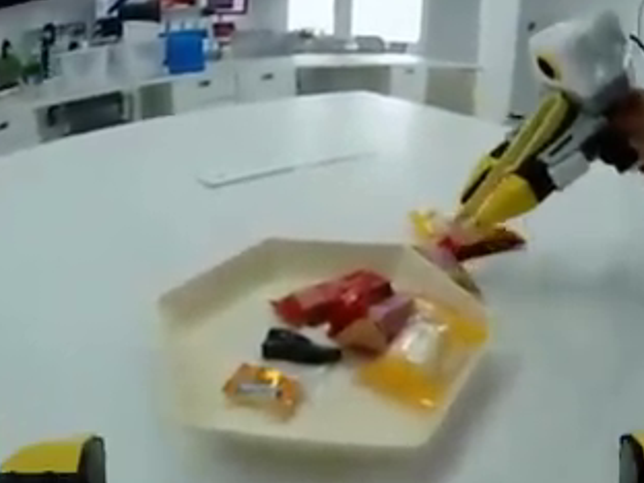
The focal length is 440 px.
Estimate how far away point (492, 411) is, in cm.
24.2
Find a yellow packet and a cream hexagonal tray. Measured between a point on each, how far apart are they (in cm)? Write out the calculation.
Yellow packet: pixel (420, 366), depth ≈ 24.3 cm
Cream hexagonal tray: pixel (219, 314), depth ≈ 30.5 cm
Gap in the image plane ≈ 13.8 cm
Depth gap = 30.5 - 24.3 = 6.2 cm
Straight-line distance = √(gap in the image plane² + depth gap²) = √(13.8² + 6.2²) = 15.1 cm
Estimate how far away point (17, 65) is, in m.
4.29
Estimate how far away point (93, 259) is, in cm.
38.4
